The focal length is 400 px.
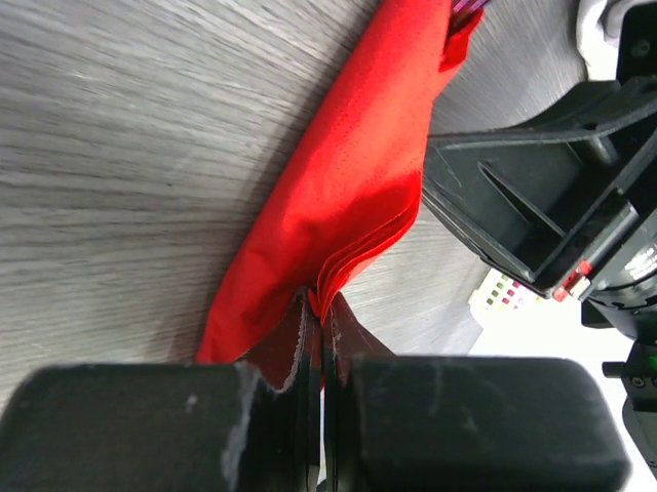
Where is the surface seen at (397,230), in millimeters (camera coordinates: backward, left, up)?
(-144, -24, 6)

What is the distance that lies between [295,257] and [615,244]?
5.36 inches

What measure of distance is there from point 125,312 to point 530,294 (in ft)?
1.28

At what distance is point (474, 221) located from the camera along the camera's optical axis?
16.8 centimetres

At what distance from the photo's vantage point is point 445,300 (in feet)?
1.24

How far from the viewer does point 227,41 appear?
94mm

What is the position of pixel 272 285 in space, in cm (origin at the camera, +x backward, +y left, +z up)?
(-13.3, 1.9, -1.2)

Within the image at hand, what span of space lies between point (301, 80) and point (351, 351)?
0.08 m

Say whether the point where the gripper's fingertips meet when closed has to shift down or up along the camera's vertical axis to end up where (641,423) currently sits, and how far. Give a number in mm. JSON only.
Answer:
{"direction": "down", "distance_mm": 79}

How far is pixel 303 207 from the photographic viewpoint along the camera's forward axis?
0.13 meters

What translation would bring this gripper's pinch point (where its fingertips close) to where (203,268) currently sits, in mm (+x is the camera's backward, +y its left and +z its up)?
(23, 36, 12)

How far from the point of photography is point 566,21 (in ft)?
0.79

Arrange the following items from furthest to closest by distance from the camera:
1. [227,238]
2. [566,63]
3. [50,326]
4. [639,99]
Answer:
[566,63] > [639,99] > [227,238] > [50,326]

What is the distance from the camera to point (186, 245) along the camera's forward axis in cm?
11.6

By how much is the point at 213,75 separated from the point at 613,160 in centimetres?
16.3

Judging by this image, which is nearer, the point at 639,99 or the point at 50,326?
the point at 50,326

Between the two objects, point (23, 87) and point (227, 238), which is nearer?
point (23, 87)

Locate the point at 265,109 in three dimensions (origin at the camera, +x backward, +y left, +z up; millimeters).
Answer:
(-112, 18, 39)

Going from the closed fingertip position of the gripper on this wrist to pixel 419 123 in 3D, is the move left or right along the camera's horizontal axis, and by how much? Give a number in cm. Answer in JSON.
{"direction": "right", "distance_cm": 3.4}

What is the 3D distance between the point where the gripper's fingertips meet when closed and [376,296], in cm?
10.1

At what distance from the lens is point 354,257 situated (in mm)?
139

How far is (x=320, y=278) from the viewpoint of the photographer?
136 millimetres

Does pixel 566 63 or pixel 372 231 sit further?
pixel 566 63

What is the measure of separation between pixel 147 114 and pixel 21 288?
0.156ft

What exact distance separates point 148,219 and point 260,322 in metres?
0.05

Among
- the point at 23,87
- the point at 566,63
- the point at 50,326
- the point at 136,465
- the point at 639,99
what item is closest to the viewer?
the point at 136,465

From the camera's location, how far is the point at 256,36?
0.10m
